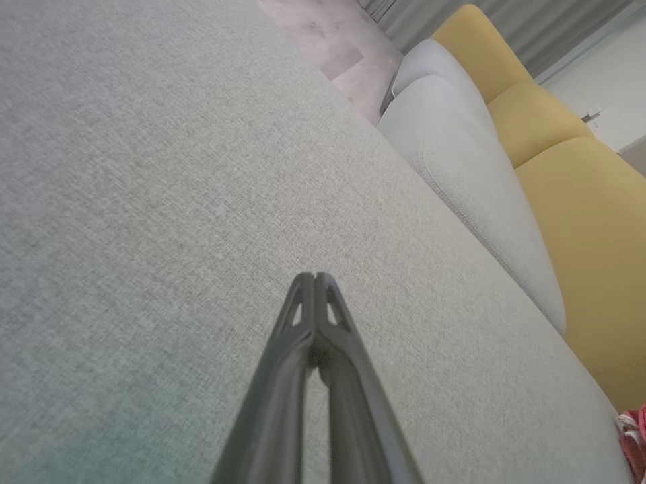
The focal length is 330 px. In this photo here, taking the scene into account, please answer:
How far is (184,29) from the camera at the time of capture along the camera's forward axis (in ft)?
0.743

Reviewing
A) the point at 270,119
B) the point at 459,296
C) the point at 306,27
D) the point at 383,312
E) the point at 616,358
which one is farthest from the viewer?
the point at 306,27

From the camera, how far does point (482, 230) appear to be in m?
0.628

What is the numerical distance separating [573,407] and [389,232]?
0.942 feet

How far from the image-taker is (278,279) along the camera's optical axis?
16.5cm

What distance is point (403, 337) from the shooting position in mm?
205

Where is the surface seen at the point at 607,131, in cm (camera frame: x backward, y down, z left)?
(-174.0, -58.3, -149.3)

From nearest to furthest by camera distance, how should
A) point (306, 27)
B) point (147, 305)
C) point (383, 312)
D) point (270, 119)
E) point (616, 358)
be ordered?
point (147, 305)
point (383, 312)
point (270, 119)
point (616, 358)
point (306, 27)

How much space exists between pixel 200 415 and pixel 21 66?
0.543ft

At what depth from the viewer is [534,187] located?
1327 mm

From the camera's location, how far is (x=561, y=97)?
2.405 metres

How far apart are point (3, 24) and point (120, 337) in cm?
15.4

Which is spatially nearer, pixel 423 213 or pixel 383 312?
pixel 383 312

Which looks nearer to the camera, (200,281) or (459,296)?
(200,281)

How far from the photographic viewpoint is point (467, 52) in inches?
94.39

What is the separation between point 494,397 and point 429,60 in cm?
181.3

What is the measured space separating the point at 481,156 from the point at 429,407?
2.574ft

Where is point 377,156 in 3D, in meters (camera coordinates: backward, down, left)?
(-0.331, -0.085, -0.053)

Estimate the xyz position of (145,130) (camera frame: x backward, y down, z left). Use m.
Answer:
(-0.158, -0.054, 0.086)

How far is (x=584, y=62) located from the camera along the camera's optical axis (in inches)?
99.30

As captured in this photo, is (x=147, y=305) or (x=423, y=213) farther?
(x=423, y=213)

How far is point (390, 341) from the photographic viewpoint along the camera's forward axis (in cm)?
19.6

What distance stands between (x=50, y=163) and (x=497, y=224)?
0.700 meters
